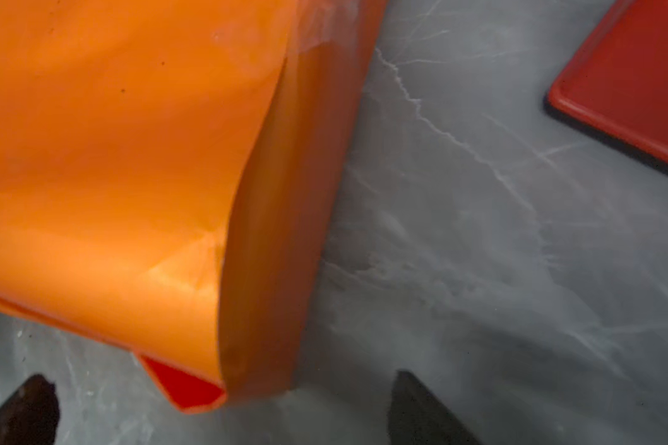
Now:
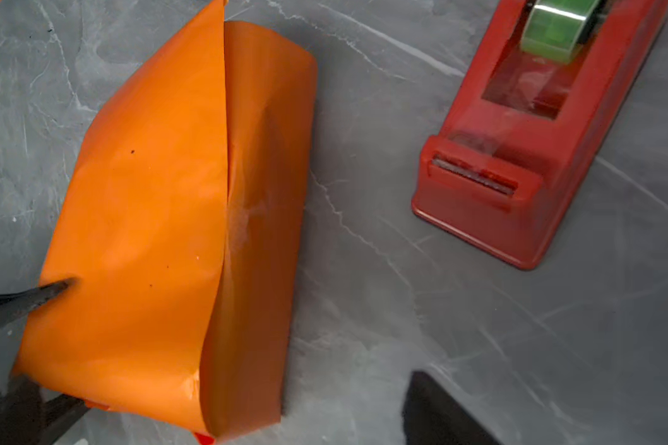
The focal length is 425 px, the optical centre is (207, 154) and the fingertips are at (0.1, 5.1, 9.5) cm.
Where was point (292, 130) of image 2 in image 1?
out of view
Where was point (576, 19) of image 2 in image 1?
out of view
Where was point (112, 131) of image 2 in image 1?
out of view
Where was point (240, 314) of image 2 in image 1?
[295, 163]
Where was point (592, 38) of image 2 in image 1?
out of view
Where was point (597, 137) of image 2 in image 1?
out of view
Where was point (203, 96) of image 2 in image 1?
out of view
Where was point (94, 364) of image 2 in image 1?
out of view
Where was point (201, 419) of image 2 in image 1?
[213, 334]
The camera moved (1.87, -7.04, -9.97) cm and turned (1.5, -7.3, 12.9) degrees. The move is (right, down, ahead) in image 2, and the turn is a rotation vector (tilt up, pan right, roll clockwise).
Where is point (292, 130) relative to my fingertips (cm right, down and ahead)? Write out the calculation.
Same point in image 1: out of view, so can't triangulate
Estimated depth ~ 25.3 cm
Right of the camera = (x - centre x) * depth / focal length = (292 - 207) * 25.3 / 425 = 5.1 cm
Down from the camera = (y - centre y) * depth / focal length = (130 - 154) * 25.3 / 425 = -1.4 cm
From the fingertips = (right, down, depth) - fingertips = (5.1, -1.4, 25.3) - (0.1, 5.1, 9.5) = (5.0, -6.5, 15.8) cm
Between the fingers? no
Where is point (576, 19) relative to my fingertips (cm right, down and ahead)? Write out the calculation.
Same point in image 1: out of view, so can't triangulate
Estimated depth ~ 17.2 cm
Right of the camera ~ 14.9 cm
Down from the camera ~ -5.1 cm
From the fingertips = (right, down, depth) - fingertips = (14.9, -5.1, 17.2) - (0.1, 5.1, 9.5) = (14.8, -10.2, 7.7) cm
Between the fingers? no
